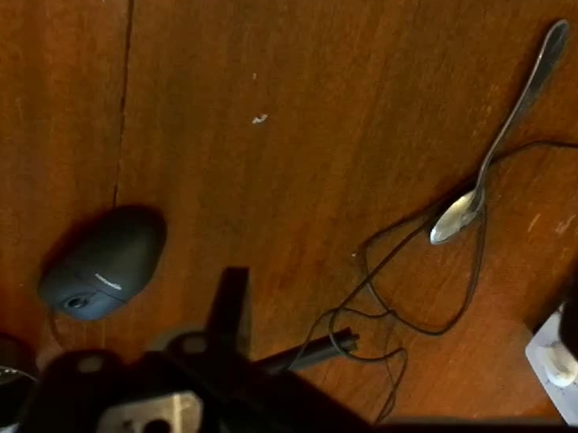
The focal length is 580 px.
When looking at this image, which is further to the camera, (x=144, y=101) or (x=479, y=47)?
(x=479, y=47)

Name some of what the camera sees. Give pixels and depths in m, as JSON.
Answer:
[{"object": "silver spoon", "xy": [456, 217], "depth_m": 0.487}, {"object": "black mouse", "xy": [108, 265], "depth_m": 0.392}]

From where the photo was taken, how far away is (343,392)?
2.033 ft

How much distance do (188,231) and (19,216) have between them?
0.383ft

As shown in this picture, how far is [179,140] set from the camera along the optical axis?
39.6 centimetres

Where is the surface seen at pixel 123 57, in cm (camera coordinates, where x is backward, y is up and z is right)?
(-35.6, 9.6, -10.0)

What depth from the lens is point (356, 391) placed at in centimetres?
62.3

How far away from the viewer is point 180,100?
38.0 cm

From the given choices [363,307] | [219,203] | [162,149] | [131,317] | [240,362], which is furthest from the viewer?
[363,307]

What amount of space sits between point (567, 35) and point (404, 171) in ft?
0.484

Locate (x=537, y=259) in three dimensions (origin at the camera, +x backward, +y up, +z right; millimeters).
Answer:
(-550, -41, 236)

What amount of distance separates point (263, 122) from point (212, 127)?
0.035 metres

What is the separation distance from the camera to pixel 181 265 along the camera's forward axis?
1.507ft

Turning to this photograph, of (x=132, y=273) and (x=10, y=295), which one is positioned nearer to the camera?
(x=132, y=273)

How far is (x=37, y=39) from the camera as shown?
1.112 ft

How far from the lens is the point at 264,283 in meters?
0.491

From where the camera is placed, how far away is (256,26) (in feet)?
1.190

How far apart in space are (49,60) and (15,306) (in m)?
0.200
